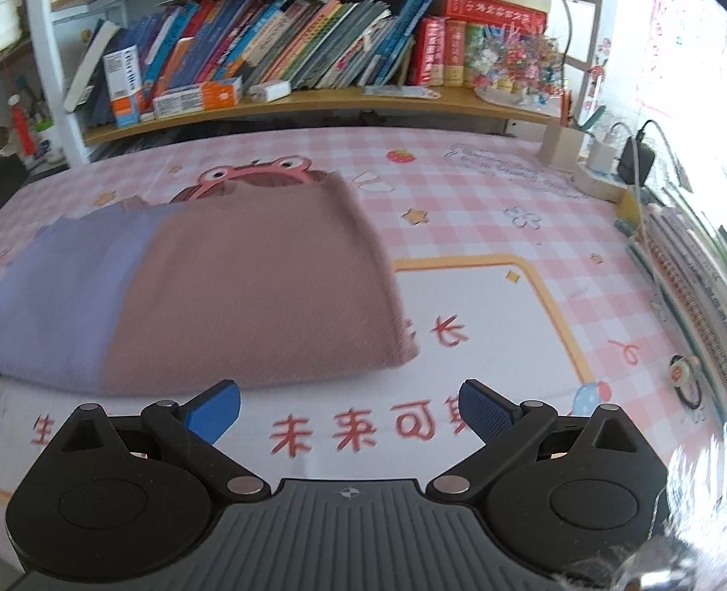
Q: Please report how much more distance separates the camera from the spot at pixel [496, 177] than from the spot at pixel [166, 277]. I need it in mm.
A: 176 millimetres.
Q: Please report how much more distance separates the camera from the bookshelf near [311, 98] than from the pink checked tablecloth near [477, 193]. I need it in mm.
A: 118 millimetres.
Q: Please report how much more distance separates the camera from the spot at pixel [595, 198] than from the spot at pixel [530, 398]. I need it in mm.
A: 199 millimetres.
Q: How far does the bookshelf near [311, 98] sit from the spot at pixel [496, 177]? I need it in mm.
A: 312 millimetres.
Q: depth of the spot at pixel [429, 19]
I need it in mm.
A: 446 millimetres.
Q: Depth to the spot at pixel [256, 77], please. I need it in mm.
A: 499 millimetres.
